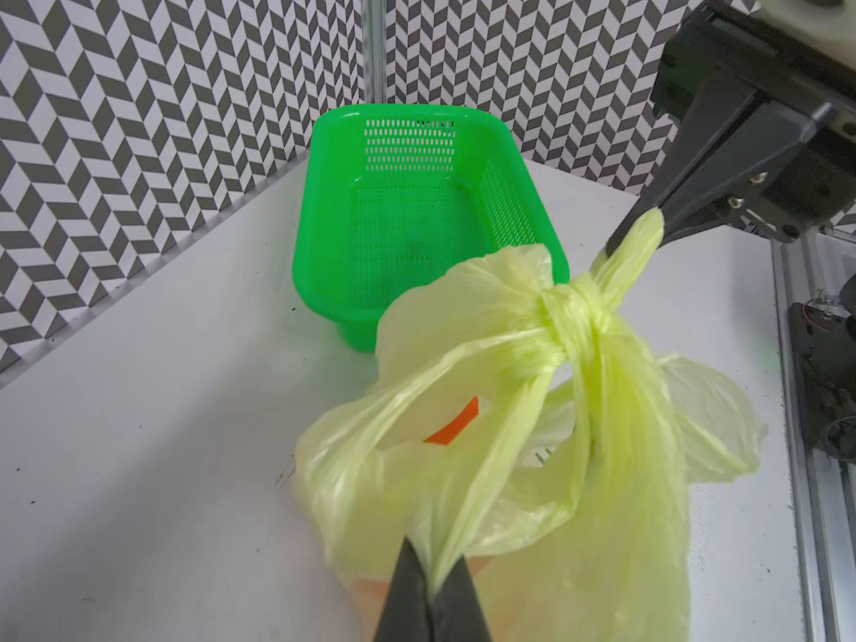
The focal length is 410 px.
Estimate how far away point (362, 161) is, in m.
0.619
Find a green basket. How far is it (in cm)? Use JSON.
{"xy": [421, 196], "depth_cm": 61.1}
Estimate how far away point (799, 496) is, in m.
0.372
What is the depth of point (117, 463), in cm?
36.3
